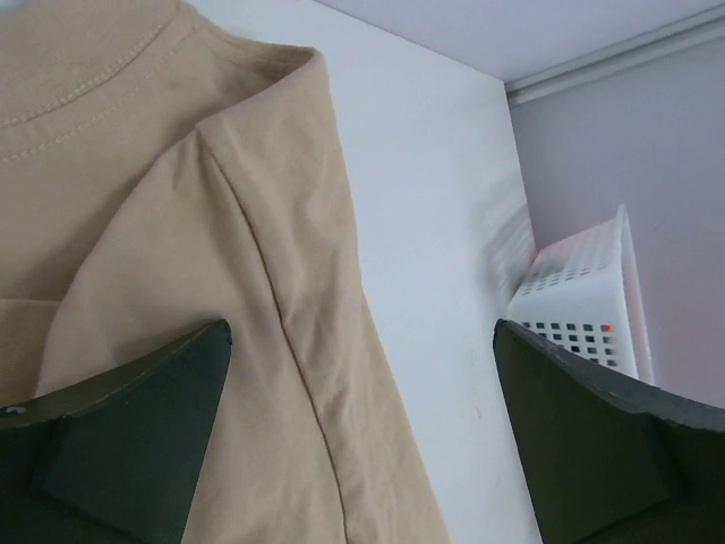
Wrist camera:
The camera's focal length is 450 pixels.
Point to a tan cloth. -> (171, 228)
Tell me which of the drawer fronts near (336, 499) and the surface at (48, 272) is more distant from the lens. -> Not visible.
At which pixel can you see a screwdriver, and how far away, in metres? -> Not in this picture.
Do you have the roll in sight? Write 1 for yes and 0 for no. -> 0
